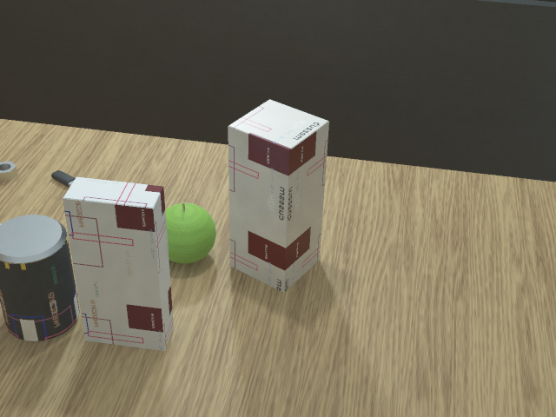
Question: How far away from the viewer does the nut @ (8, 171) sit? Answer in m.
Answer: The camera sees the nut @ (8, 171) at a depth of 1.033m.

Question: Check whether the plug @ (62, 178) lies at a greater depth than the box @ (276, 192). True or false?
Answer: true

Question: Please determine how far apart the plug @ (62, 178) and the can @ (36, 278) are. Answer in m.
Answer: Measured in 3D, the distance from the plug @ (62, 178) to the can @ (36, 278) is 0.294m.

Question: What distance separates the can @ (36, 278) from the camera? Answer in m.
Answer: The camera sees the can @ (36, 278) at a depth of 0.761m.

